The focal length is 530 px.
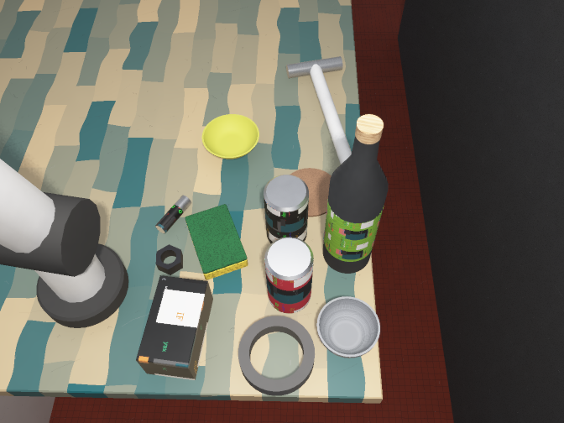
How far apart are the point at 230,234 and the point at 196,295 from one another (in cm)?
13.0

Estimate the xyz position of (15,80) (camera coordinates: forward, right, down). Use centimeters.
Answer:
(107.1, -54.1, -26.7)

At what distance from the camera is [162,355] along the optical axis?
0.694 m

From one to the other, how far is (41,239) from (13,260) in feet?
0.196

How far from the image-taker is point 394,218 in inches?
77.29

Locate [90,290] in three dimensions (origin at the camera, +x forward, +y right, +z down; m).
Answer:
(0.759, -0.276, 0.114)

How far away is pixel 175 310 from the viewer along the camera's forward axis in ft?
2.387

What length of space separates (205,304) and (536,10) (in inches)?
34.35

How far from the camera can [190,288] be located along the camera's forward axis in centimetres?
74.6

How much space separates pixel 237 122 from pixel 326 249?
0.317m

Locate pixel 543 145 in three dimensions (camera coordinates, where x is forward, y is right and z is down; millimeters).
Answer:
(1024, 505, -127)

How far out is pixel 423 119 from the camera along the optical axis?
1.985 m

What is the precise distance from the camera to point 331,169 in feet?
3.070

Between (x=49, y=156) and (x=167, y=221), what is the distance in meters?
0.283

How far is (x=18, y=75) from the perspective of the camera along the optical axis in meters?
1.079

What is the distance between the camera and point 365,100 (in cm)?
229.1

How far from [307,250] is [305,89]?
44.5cm

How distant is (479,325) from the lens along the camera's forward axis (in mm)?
1365
